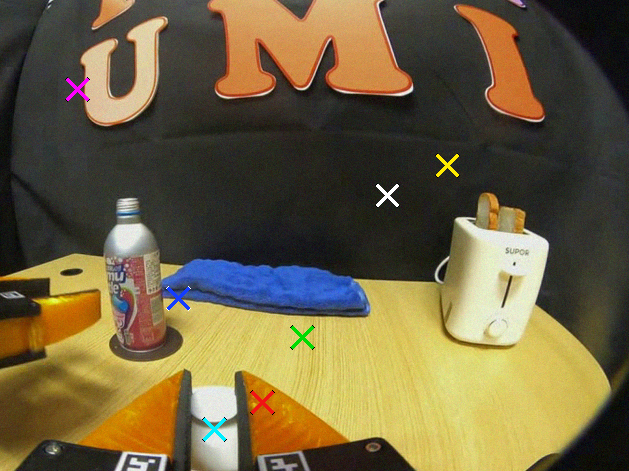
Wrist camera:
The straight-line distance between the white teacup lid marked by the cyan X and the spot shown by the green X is 29.6 centimeters.
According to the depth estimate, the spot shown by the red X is 11.3 centimeters from the camera.
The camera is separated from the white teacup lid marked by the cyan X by 9.5 centimeters.
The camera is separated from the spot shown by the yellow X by 50.4 centimeters.
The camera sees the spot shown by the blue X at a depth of 46.5 centimeters.
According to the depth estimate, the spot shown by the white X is 54.5 centimeters from the camera.
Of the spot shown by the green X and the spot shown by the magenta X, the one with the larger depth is the spot shown by the magenta X.
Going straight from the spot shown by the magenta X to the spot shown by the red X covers 90.3 centimeters.
